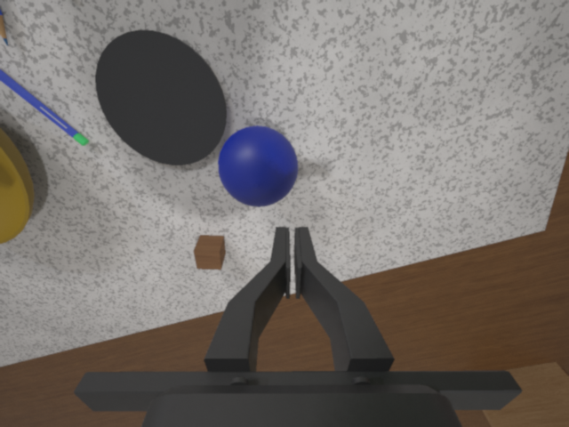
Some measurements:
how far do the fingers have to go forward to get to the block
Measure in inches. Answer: Approximately 3.7 in.
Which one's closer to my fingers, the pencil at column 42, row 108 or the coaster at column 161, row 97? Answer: The coaster.
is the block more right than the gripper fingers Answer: Nope.
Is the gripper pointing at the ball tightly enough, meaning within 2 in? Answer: Yep.
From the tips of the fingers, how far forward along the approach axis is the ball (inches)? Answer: Approximately 2.3 in.
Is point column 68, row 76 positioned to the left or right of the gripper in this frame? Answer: Left.
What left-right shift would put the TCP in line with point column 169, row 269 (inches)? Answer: Left 6.0 in.
